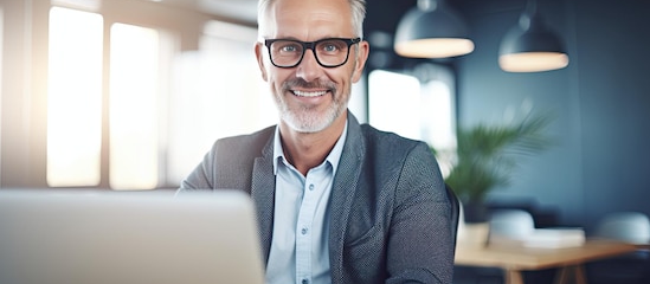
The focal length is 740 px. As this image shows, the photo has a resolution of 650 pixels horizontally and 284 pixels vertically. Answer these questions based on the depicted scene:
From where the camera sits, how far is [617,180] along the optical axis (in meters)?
7.14

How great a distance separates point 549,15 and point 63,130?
4.85m

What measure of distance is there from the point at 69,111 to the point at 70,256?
4762 mm

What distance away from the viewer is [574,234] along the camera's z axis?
171 inches

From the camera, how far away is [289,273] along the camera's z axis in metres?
1.74

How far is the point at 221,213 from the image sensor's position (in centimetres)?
87

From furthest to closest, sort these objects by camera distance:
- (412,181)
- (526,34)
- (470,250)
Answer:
(526,34) → (470,250) → (412,181)

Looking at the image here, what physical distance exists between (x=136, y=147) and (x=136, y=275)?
5270 mm

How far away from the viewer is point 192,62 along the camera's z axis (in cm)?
643

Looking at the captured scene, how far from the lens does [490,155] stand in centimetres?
497

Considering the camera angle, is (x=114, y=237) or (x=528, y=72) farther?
(x=528, y=72)

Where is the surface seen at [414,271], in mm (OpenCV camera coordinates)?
(186, 268, 1533)

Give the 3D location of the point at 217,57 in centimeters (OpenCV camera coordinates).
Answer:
(-97, -77, 670)

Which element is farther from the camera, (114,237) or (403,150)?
(403,150)

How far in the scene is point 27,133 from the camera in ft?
16.8

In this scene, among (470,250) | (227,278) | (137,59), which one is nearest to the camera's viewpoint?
(227,278)

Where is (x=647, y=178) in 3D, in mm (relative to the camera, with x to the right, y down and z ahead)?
(3035, 340, 6998)

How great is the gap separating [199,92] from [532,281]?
345cm

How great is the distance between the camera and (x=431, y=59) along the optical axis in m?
8.23

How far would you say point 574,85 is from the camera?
738 centimetres

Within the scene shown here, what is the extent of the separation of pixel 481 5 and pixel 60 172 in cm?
474

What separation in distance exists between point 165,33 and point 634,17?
172 inches

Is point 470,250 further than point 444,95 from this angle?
No
